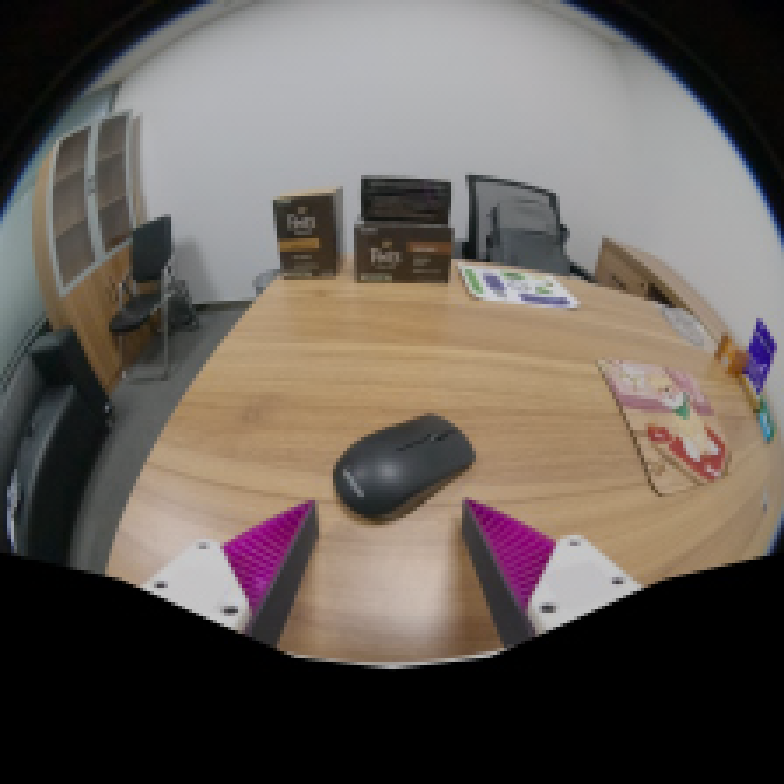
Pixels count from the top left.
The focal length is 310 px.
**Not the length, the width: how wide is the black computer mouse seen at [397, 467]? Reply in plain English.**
Width-wise, the black computer mouse seen at [397, 467] comes in at 56mm.

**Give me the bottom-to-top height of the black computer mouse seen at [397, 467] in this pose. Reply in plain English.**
The black computer mouse seen at [397, 467] stands 32mm high.

